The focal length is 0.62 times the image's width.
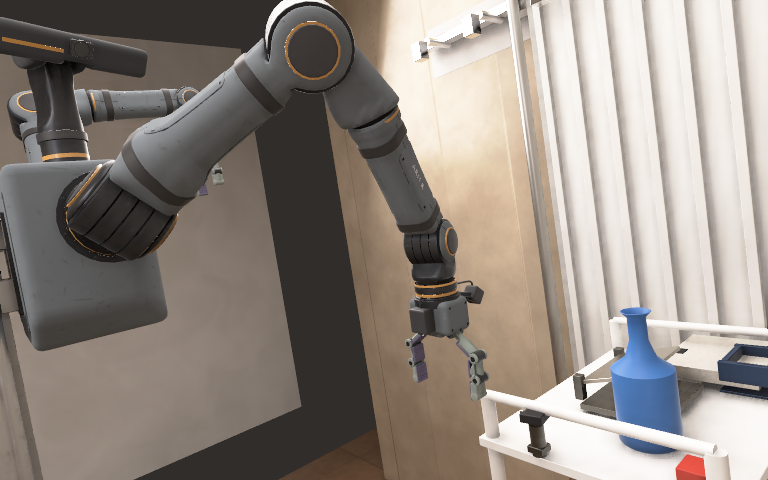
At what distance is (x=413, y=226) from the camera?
66.5cm

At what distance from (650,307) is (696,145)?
0.44 metres

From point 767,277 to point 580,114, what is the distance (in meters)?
0.59

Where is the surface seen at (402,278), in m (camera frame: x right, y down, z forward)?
(0.083, 0.173, 2.184)

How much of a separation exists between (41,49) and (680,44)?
1271 millimetres

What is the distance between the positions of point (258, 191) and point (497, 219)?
2.28 metres

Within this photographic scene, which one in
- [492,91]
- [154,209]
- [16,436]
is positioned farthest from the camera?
[492,91]

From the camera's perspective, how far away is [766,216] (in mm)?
1085

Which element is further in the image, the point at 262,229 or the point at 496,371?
the point at 262,229

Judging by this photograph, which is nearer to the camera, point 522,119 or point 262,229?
point 522,119

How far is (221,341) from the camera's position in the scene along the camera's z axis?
334.4cm

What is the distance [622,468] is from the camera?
0.78 meters

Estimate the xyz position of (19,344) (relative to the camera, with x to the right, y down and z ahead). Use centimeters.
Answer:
(-198.2, 56.8, 264.1)

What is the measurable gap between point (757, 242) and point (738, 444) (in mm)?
519

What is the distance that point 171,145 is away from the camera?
0.53 meters

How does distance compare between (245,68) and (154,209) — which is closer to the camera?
(245,68)

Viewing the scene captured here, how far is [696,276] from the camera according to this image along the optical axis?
1211 mm

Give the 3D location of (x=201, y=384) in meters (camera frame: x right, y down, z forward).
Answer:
(-1.220, 0.966, 3.245)

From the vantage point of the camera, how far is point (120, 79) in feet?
9.90

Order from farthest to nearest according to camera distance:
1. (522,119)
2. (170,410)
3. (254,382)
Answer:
(254,382) → (170,410) → (522,119)

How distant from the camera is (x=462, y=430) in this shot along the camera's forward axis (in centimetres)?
204.7

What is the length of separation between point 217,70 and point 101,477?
8.835ft

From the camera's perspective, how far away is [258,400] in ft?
11.46
